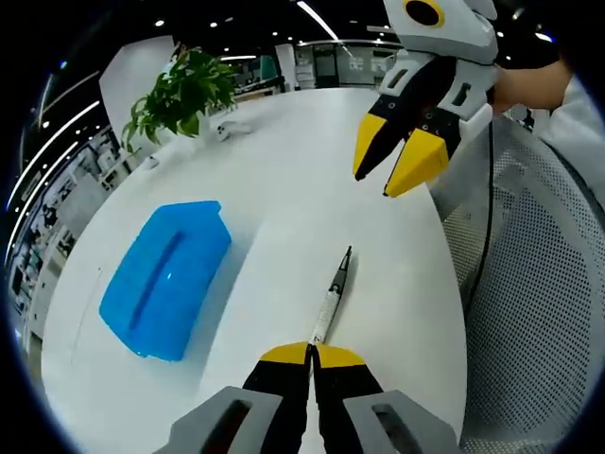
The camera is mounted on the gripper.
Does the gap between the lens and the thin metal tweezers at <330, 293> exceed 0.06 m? yes
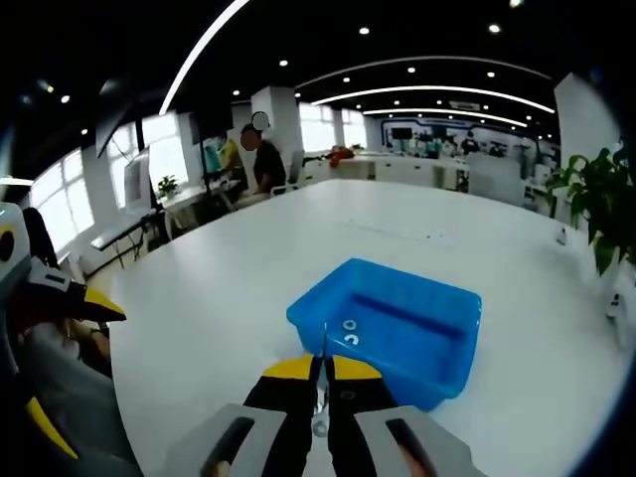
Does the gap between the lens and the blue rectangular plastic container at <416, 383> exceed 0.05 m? yes
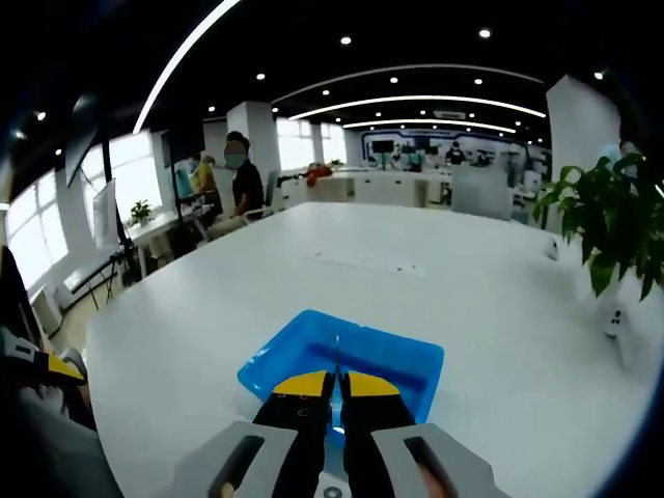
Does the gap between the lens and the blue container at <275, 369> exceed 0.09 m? yes
